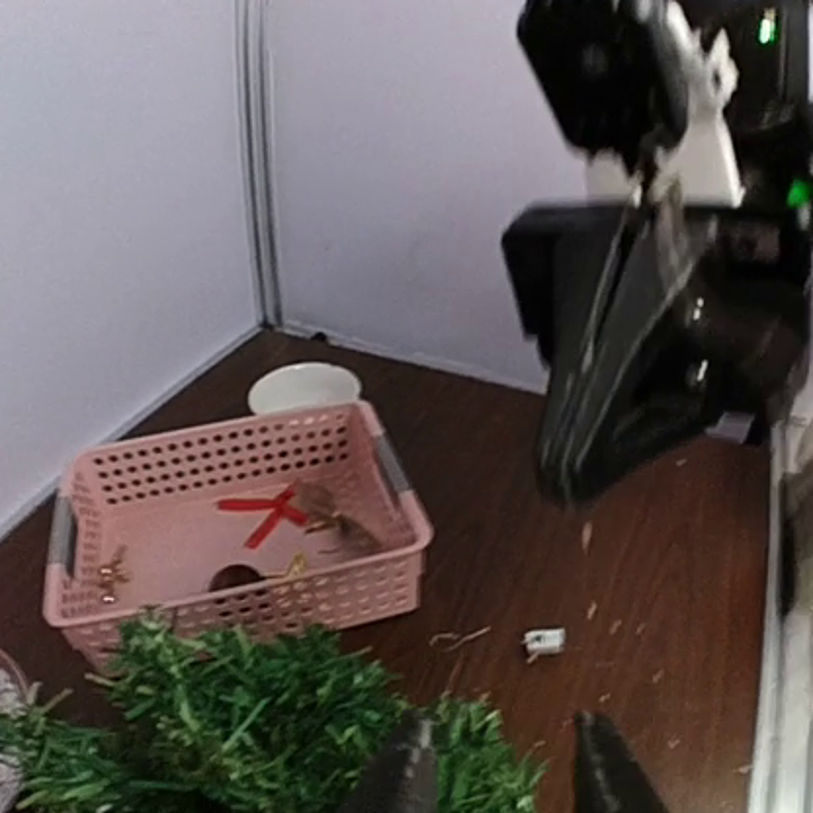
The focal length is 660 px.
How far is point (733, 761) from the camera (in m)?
0.41
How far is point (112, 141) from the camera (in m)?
0.60
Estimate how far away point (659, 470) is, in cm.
69.3
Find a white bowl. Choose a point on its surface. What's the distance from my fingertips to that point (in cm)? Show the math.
Where the fingertips would meet: pixel (505, 743), depth ≈ 9.3 cm
White bowl: pixel (309, 382), depth ≈ 69.8 cm
Ahead = object depth - fingertip depth = 69.8 - 9.3 = 60.5 cm
Right of the fingertips ≈ -20.7 cm
Down from the fingertips ≈ -7.5 cm
Total distance = sqrt(ahead^2 + right^2 + down^2) = sqrt(60.5^2 + (-20.7)^2 + (-7.5)^2) = 64.4 cm
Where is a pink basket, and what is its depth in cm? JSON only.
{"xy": [139, 499], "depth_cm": 56.8}
